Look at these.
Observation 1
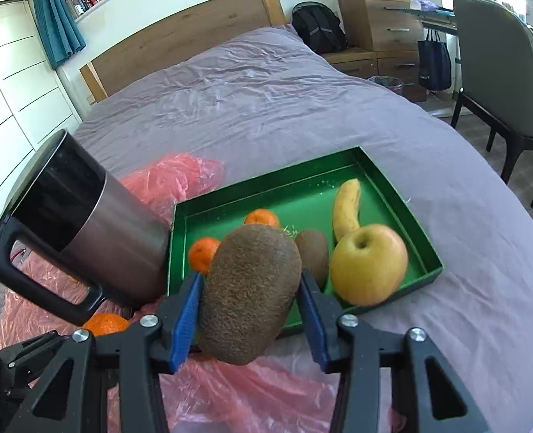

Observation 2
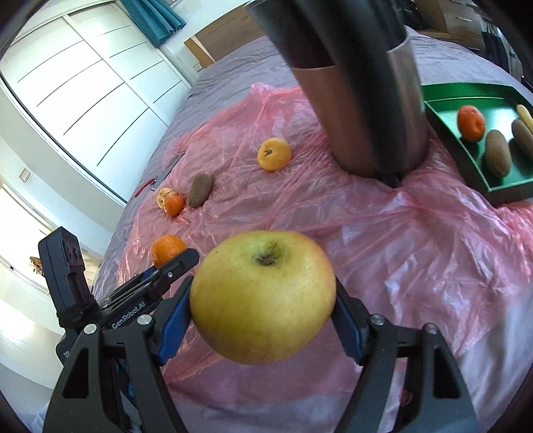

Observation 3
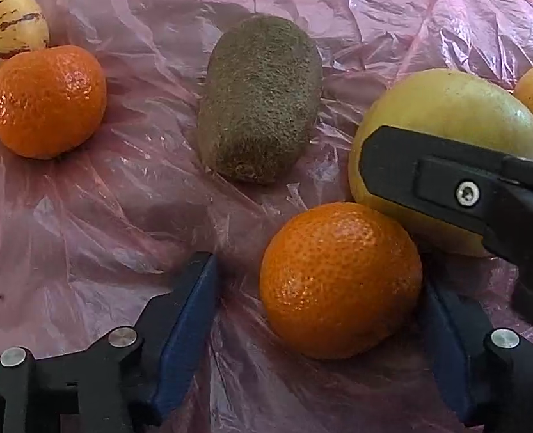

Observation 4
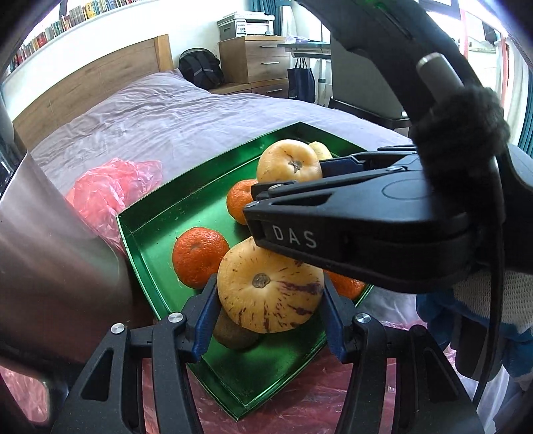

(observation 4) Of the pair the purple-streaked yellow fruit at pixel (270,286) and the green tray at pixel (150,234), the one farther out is the green tray.
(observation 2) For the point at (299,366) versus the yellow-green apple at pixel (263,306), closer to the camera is the yellow-green apple at pixel (263,306).
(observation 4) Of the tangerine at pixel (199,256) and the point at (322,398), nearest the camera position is the point at (322,398).
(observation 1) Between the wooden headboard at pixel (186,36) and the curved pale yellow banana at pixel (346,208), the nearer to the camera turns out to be the curved pale yellow banana.
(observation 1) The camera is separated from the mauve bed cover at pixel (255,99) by 64.1 centimetres.
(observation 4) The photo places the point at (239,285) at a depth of 9.0 centimetres.
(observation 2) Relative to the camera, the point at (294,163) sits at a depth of 29.2 centimetres.
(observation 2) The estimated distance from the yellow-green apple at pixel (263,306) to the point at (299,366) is 11.5 centimetres.
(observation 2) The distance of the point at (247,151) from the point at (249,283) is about 31.0 centimetres.
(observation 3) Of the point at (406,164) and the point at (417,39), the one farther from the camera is the point at (417,39).
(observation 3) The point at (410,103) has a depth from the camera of 10.9 centimetres.
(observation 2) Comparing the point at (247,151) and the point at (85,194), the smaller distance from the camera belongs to the point at (247,151).
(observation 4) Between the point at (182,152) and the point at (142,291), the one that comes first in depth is the point at (142,291).
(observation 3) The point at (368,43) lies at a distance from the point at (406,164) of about 9.9 centimetres.
